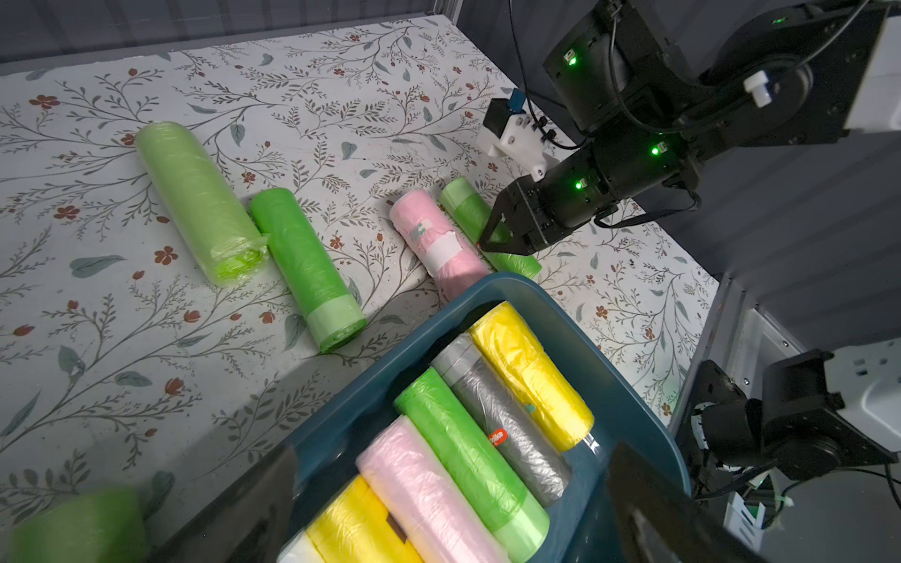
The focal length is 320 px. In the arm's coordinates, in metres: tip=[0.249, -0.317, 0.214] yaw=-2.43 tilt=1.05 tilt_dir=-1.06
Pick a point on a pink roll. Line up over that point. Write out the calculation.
Pink roll: pixel (401, 470)
Going straight down, the gripper lands at: (380, 474)
Error right in the image ≈ 0.013 m
Error up in the image ≈ 0.002 m
Image right, in the arm's axes = (cos(yaw), sin(yaw)) = (cos(-2.43), sin(-2.43)) = (-0.757, -0.653)
Image up, in the arm's axes = (-sin(yaw), cos(yaw)) = (0.653, -0.757)
Move = error right × image right + error up × image up = 0.013 × (-0.757, -0.653) + 0.002 × (0.653, -0.757) = (-0.009, -0.010) m
New position = tip + move = (0.249, -0.317) + (-0.009, -0.010) = (0.240, -0.327) m
Length of the move = √((-0.009)² + (-0.010)²) = 0.013 m
Lined up to begin with (within 0.02 m)? 0.013 < 0.02, so yes
